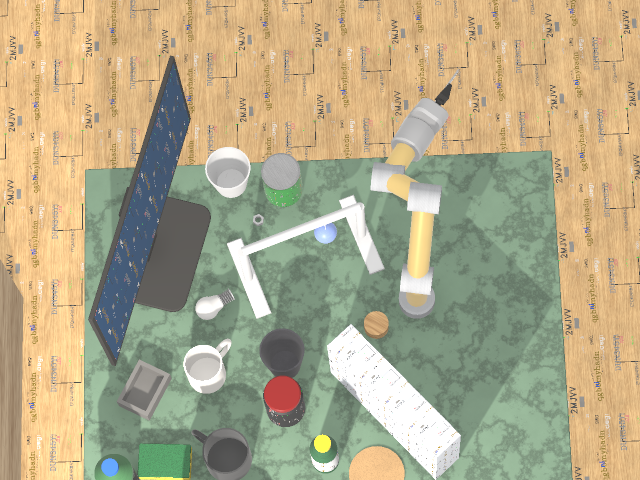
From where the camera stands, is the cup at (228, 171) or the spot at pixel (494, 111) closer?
cup at (228, 171)

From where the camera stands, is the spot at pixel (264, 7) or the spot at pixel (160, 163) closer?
spot at pixel (160, 163)

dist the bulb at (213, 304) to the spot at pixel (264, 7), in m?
1.38

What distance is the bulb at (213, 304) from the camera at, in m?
4.18

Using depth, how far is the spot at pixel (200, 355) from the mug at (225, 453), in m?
0.19

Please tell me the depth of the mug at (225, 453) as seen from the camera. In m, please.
4.13

